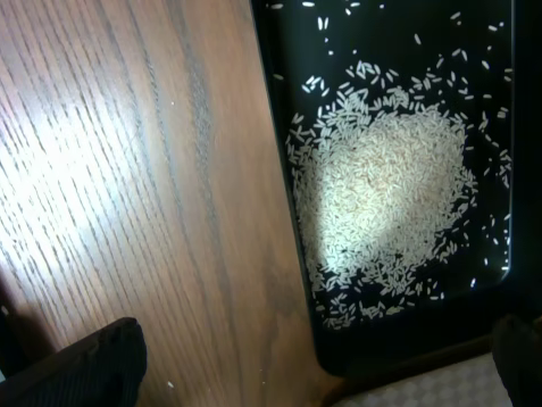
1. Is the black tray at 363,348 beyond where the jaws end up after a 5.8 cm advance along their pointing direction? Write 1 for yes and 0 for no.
1
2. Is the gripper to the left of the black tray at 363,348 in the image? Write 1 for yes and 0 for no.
1
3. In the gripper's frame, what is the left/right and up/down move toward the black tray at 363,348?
3.6 cm right, 15.0 cm down
